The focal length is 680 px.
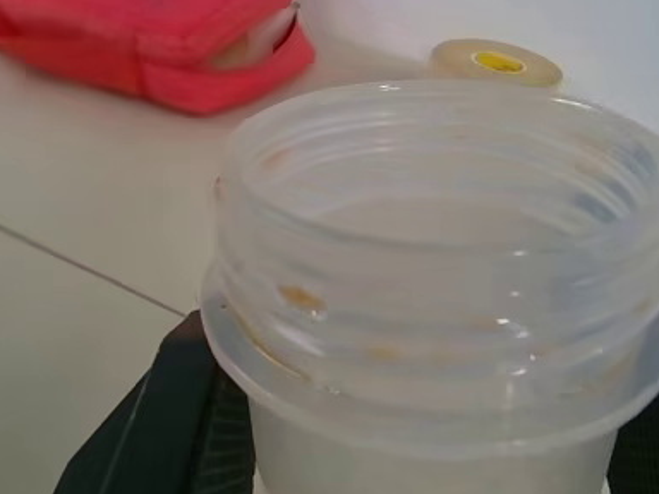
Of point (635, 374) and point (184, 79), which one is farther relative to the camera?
point (184, 79)

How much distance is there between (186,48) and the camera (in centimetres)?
43.0

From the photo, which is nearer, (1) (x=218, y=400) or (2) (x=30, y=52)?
(1) (x=218, y=400)

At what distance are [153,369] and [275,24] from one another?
1.510 ft

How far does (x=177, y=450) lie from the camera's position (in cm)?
6.0

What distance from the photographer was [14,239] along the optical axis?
0.327 m

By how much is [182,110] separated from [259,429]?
1.359ft

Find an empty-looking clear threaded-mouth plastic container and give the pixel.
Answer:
[441,239]

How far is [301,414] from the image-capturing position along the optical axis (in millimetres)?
63

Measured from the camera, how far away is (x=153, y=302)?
0.991ft

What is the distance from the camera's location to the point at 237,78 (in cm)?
46.1

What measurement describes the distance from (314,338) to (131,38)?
416mm

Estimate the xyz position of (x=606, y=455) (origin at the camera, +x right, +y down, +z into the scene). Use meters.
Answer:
(0.030, 0.023, 0.073)

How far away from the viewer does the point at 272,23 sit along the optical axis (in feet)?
1.602

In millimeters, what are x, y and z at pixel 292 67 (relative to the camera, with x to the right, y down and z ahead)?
(-29, -140, 530)

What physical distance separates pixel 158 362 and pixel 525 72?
483mm

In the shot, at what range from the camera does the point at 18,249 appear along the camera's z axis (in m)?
0.320
